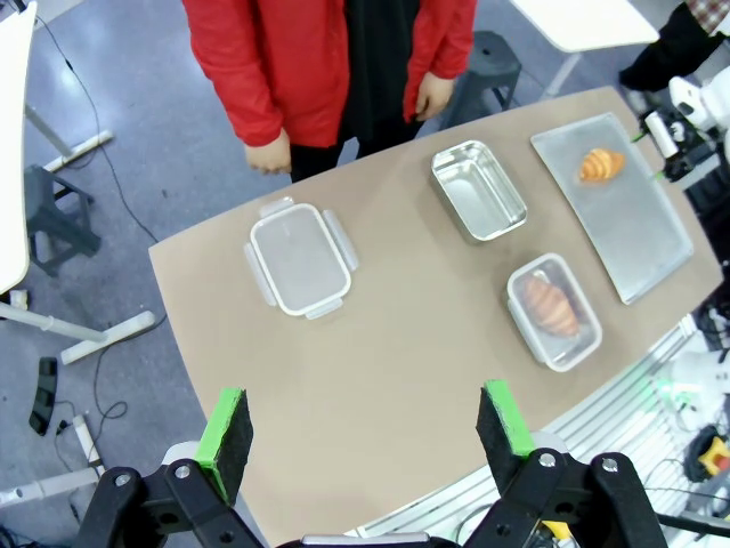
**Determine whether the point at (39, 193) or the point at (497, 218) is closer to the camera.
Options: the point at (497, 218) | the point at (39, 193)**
the point at (497, 218)

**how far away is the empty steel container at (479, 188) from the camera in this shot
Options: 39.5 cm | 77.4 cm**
77.4 cm

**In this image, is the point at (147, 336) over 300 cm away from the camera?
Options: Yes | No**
No

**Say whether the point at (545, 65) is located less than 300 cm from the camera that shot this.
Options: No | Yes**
Yes

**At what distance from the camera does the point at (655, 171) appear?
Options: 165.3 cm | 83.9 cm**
83.9 cm

